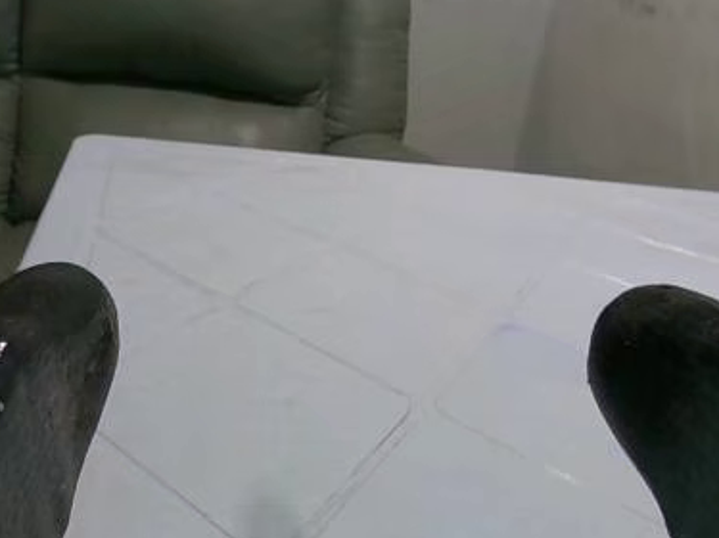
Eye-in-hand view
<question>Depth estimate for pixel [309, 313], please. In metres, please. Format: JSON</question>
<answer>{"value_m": 0.37}</answer>
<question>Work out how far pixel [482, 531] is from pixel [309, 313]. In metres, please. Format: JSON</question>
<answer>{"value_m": 0.15}</answer>
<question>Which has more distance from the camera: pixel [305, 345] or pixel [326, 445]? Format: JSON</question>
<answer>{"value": "pixel [305, 345]"}</answer>
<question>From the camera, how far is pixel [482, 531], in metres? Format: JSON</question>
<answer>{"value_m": 0.24}</answer>
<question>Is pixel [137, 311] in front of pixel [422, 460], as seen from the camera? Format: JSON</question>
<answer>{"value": false}</answer>
